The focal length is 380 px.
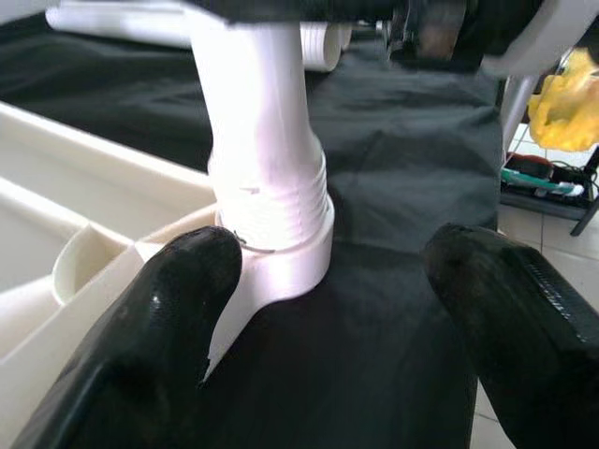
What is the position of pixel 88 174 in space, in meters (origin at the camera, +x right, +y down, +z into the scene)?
(-0.135, -0.027, 0.234)

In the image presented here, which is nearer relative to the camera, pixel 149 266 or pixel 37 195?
pixel 149 266

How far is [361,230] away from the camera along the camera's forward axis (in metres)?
0.224

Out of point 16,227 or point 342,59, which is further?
point 342,59

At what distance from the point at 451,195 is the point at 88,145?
0.775 ft

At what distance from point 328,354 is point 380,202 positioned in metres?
0.106

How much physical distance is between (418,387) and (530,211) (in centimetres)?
93.5

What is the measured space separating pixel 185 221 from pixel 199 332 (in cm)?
10.7

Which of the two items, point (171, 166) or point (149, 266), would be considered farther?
point (171, 166)

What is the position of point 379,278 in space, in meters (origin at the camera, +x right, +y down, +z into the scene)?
(0.039, 0.031, 0.199)

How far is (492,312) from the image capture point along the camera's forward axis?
0.072 m

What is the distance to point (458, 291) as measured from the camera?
0.279 feet

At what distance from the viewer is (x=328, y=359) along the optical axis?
0.555ft

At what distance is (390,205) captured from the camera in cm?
23.8

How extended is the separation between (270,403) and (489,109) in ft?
0.918

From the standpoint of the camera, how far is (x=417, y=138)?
286mm

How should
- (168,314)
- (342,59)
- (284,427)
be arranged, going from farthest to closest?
1. (342,59)
2. (284,427)
3. (168,314)

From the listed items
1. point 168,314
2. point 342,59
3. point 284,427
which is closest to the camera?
point 168,314

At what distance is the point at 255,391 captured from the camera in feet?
0.525

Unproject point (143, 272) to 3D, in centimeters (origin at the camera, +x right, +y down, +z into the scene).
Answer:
(-3.1, 1.1, 7.3)

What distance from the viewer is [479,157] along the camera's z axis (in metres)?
0.273

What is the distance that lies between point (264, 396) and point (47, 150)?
219mm

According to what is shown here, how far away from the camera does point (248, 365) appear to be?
0.553ft
